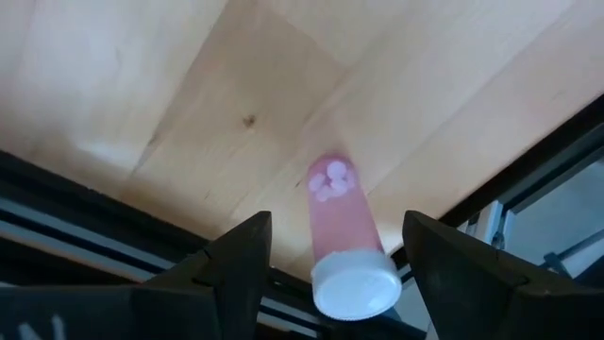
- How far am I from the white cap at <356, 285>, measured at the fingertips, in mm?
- 23 mm.
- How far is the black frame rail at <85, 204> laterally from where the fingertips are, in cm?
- 10.9 cm to the left.
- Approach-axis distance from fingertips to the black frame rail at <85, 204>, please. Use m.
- 0.026 m.
